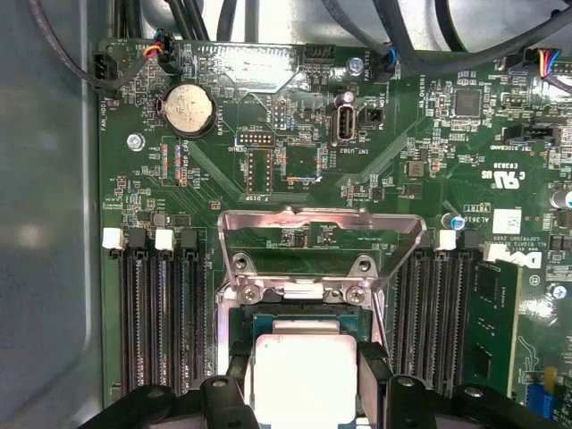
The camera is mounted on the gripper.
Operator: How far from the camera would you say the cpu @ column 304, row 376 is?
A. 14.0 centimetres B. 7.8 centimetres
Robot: A
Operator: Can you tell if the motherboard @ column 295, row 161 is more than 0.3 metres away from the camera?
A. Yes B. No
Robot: B
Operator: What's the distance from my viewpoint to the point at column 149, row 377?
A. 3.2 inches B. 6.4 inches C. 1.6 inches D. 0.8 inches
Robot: B
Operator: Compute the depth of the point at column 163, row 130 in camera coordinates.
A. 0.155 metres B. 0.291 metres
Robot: A
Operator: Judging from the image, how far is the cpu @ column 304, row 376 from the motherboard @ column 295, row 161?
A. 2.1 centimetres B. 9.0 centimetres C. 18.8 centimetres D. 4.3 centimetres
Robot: B
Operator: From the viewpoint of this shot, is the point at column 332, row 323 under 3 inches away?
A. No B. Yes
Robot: A
